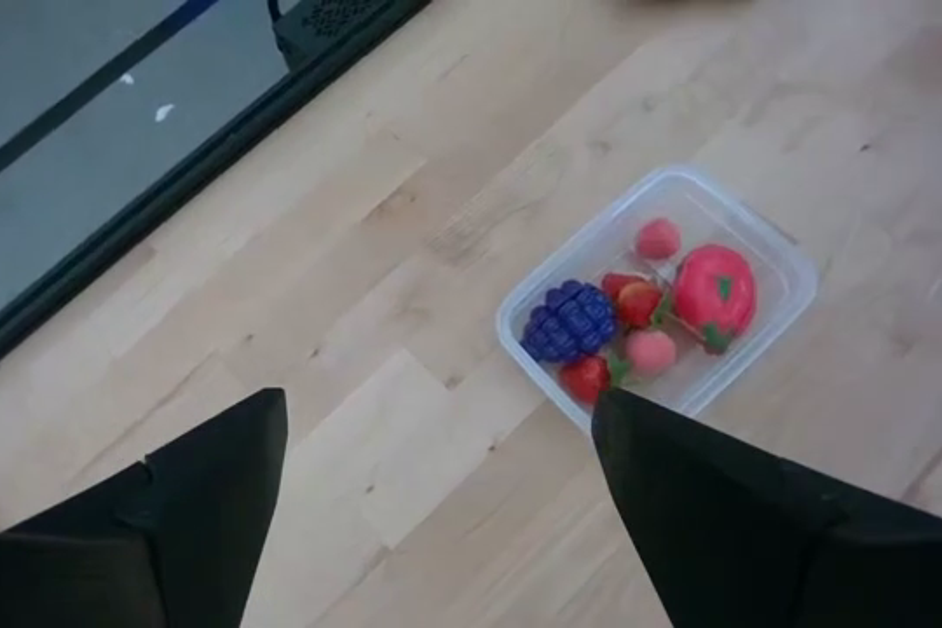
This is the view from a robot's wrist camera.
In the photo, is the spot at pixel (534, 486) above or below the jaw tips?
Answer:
below
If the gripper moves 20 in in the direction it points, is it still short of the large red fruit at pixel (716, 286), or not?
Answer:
no
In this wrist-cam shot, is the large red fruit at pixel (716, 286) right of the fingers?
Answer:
yes
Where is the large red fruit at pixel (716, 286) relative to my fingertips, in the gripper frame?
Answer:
right by 7.3 in, then down by 1.7 in, then forward by 9.1 in
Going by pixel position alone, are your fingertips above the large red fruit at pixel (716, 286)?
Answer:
no
